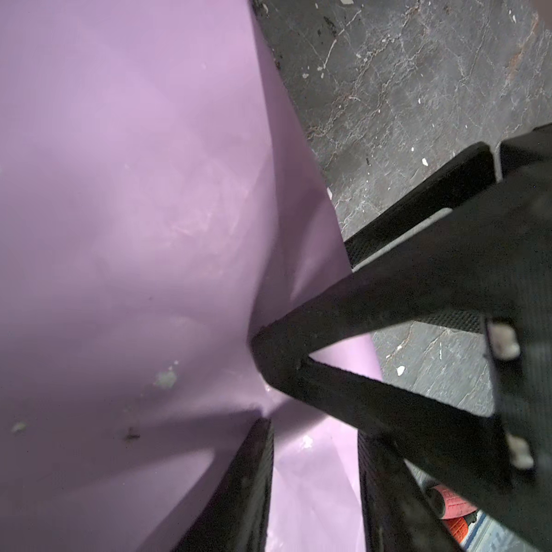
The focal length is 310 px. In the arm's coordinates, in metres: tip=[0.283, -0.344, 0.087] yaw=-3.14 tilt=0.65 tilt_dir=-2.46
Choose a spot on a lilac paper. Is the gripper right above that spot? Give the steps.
Lilac paper: pixel (66, 239)
Going straight down, the gripper lands at: (300, 425)
Offset right in the image ≈ -0.055 m
Offset up in the image ≈ 0.057 m
Image right, in the arm's axes = (cos(yaw), sin(yaw)) = (cos(-3.14), sin(-3.14)) = (-1.000, -0.002)
Image up, in the arm's axes = (-sin(yaw), cos(yaw)) = (0.002, -1.000)
Move = offset right * image right + offset up * image up = -0.055 * (-1.000, -0.002) + 0.057 * (0.002, -1.000) = (0.055, -0.057) m
Target = tip + move = (0.283, -0.344) + (0.055, -0.057) = (0.338, -0.401) m
Length of the move = sqrt(0.055^2 + (-0.057)^2) = 0.079 m
Lined up (within 0.02 m)? 0.079 >= 0.02, so no
